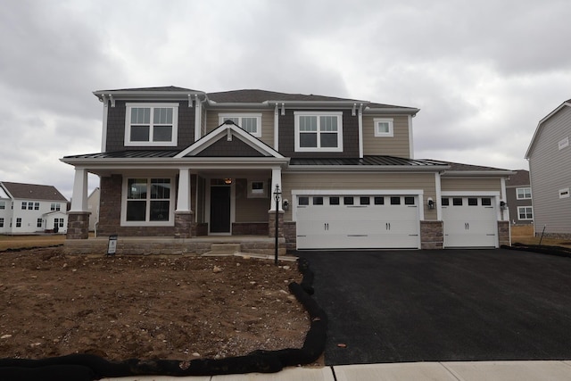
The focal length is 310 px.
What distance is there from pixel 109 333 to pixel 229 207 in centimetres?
889

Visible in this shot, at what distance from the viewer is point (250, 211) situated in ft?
41.5

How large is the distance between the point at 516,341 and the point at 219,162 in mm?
8858

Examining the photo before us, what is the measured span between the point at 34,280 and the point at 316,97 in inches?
513

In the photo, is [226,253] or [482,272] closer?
[482,272]

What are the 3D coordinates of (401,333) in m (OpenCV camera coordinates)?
(1.58, 1.93, 4.21)

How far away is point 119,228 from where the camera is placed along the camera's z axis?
12.2m

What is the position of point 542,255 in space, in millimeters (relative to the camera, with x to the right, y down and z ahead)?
(8525, 2157, 10289)

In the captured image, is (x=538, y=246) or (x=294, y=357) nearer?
(x=294, y=357)

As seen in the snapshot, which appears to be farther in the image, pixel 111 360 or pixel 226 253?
pixel 226 253

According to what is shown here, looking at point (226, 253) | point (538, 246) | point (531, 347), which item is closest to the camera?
point (531, 347)

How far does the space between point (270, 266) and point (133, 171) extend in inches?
286

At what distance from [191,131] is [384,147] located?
28.1 ft

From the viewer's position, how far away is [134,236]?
1202cm

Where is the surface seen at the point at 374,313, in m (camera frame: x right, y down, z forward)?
(1.42, 1.97, 4.98)

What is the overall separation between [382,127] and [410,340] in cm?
1184

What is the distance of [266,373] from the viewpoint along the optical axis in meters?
3.14

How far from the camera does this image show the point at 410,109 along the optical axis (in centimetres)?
1405

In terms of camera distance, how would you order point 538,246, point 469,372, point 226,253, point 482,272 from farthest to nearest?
1. point 538,246
2. point 226,253
3. point 482,272
4. point 469,372

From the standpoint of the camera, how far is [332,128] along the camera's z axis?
13727 millimetres

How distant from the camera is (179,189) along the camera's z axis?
10.6 meters

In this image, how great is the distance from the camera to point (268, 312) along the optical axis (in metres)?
4.85

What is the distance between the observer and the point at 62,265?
833 cm
